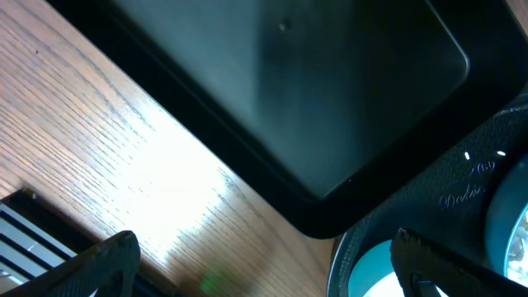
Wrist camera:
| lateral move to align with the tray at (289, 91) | 2 centimeters to the right |
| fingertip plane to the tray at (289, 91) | 13 centimeters |
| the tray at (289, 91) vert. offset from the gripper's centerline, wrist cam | 2 centimeters up |
